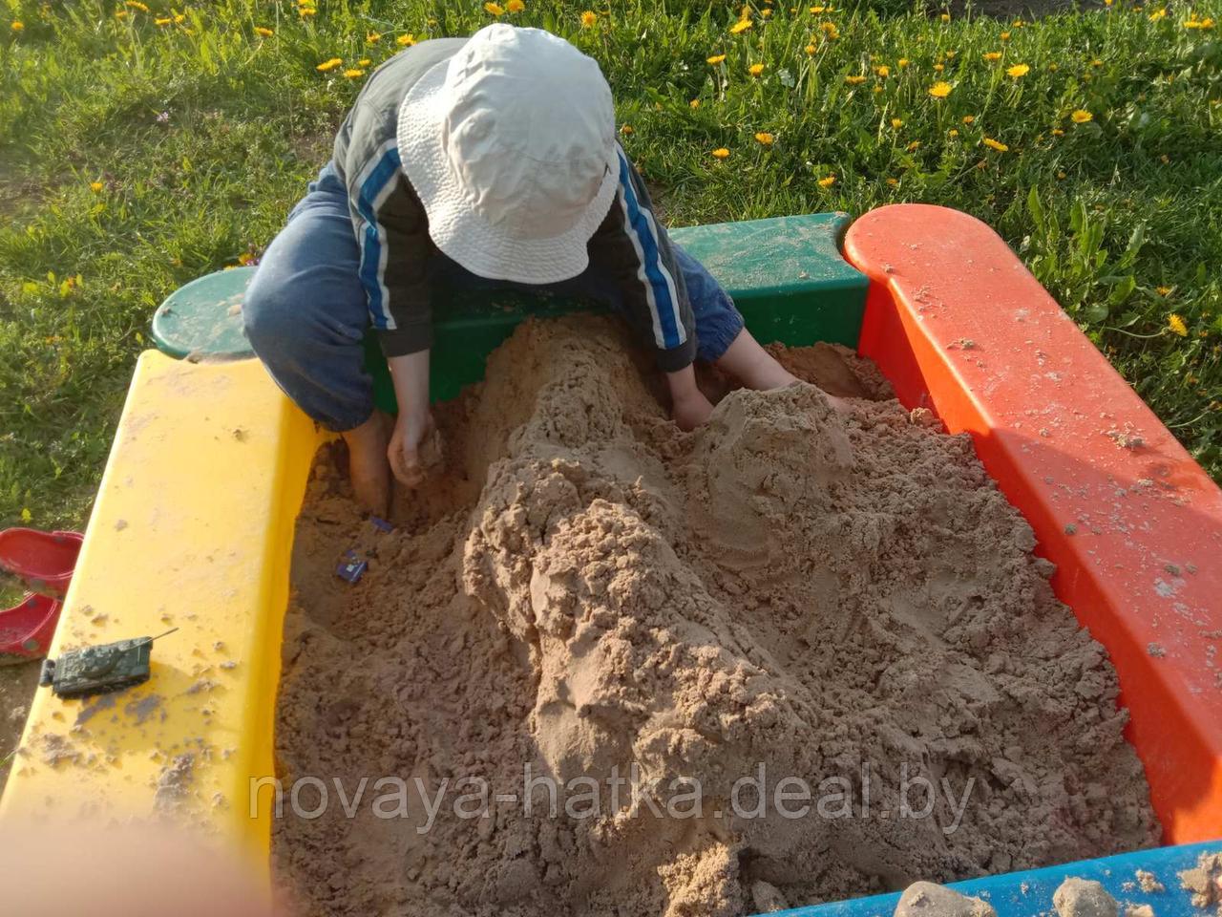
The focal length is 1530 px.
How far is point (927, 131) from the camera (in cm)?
225.0
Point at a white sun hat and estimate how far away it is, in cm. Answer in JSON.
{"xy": [512, 153], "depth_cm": 134.8}
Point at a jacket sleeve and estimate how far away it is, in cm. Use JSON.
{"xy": [645, 271], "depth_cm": 158.5}
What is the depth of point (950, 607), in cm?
143.8
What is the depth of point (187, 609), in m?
1.387
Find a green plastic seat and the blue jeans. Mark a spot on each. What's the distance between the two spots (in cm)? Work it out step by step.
Green plastic seat: at (480, 321), depth ~ 165.0 cm
Blue jeans: at (337, 318), depth ~ 157.2 cm
Difference across the image ~ 14.1 cm
Depth difference = 165.0 - 157.2 = 7.8 cm
Distance = sqrt(difference across the image**2 + depth difference**2) = sqrt(14.1**2 + 7.8**2) = 16.1 cm
